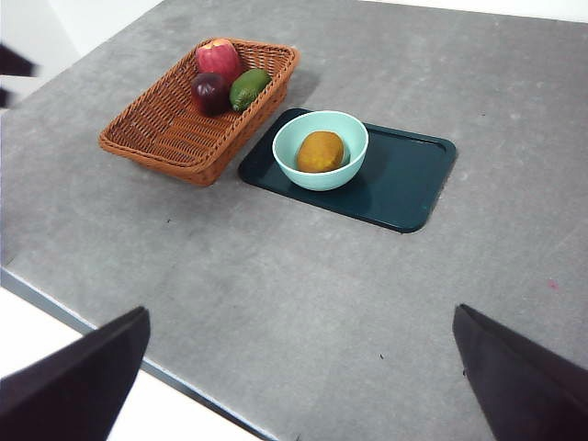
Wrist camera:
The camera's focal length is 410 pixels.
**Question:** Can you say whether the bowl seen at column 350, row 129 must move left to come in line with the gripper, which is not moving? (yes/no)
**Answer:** Yes.

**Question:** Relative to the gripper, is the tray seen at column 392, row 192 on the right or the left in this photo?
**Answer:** Right.

